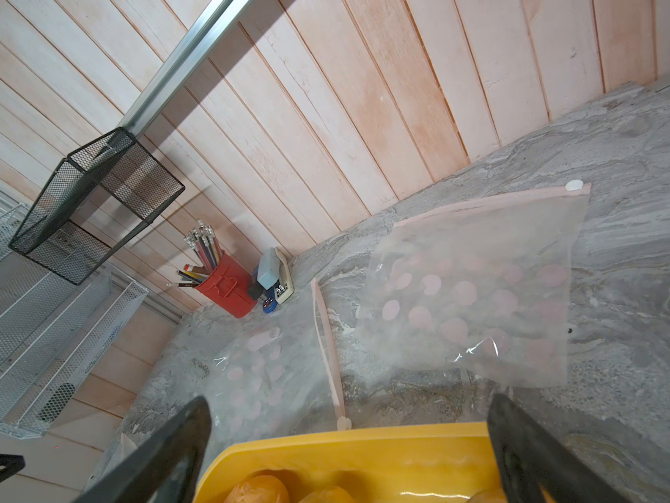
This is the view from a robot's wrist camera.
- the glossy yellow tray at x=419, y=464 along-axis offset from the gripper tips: 7.3 cm
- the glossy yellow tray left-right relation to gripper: right
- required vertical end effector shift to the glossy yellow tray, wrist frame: 16.2 cm down
